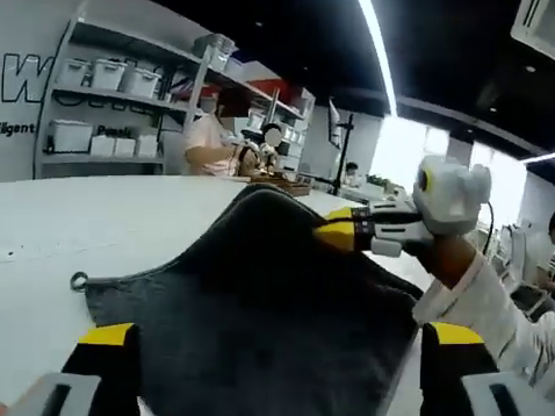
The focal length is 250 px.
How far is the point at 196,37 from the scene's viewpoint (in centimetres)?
291.8

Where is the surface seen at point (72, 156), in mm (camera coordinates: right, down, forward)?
(-1835, -493, 1605)

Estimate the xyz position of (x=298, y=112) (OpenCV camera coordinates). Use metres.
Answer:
(0.452, -2.038, 4.948)

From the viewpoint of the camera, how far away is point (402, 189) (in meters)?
3.584

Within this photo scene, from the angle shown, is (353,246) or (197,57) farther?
(197,57)

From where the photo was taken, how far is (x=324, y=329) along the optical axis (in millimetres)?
268

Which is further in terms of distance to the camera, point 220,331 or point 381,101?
point 381,101

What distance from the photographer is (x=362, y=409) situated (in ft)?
0.533

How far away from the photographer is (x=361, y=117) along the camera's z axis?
554.9 centimetres

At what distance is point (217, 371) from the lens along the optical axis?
186mm

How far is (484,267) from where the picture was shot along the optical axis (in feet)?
0.655

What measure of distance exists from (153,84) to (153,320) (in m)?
2.600

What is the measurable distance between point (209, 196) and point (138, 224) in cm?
42.1

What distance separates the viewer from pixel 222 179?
4.541 feet

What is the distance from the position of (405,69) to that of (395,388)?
15.500 feet

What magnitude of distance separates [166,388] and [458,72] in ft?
15.137

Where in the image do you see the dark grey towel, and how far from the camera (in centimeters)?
[251, 348], 22.7 centimeters
